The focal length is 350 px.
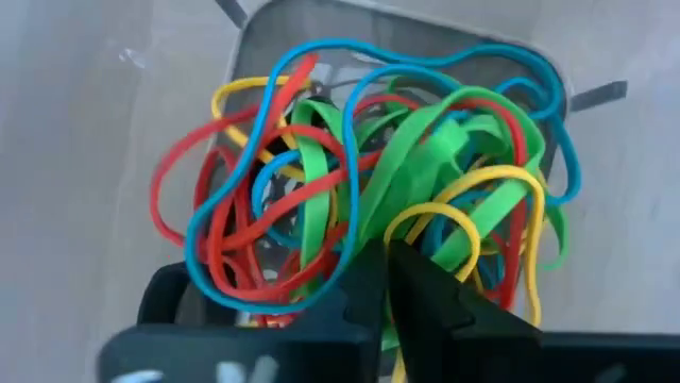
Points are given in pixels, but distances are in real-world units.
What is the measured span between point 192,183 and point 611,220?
15.4cm

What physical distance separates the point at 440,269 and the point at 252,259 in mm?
56

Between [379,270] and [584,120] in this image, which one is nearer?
[379,270]

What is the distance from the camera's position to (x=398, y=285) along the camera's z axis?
0.285 ft

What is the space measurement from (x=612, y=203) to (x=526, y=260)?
4.9 cm

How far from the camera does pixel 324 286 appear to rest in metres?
0.097

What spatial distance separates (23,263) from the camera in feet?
0.439

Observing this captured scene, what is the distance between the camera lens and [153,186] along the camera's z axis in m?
0.128

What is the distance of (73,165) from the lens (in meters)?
0.131

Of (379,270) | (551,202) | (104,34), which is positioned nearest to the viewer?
(379,270)

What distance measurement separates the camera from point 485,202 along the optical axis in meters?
0.093

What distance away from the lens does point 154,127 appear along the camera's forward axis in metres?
0.129

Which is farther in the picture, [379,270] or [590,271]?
[590,271]

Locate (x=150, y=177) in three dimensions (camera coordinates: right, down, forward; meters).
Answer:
(-0.073, -0.007, 0.130)

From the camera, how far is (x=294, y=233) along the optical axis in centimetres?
11.0

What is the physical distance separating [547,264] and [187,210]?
0.133 m

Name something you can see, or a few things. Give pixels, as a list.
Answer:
- tangled rubber bands [361, 202]

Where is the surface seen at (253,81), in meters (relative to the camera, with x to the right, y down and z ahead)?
(-0.031, -0.039, 0.119)
